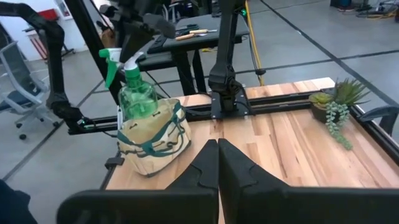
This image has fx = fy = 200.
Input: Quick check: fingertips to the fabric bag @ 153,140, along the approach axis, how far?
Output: Close to 13.0in.
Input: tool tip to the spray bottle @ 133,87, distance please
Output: The gap is 14.6in.
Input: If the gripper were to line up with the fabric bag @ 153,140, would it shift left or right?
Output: From what I can see, left.
